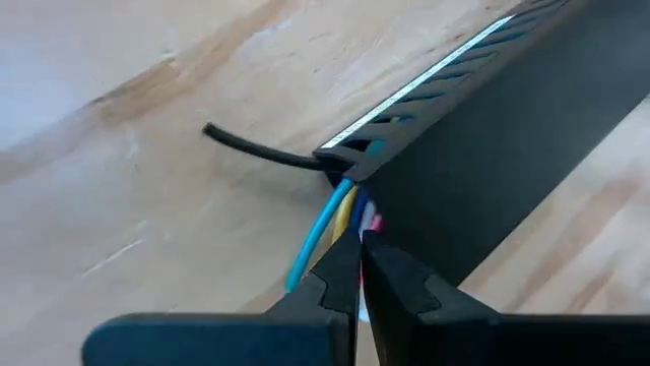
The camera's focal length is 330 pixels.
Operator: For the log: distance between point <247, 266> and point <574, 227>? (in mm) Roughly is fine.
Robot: 209 mm or so.
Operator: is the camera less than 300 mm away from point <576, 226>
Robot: yes
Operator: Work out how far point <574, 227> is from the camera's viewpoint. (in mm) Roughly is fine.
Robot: About 211 mm from the camera.
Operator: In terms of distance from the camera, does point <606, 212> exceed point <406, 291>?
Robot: yes
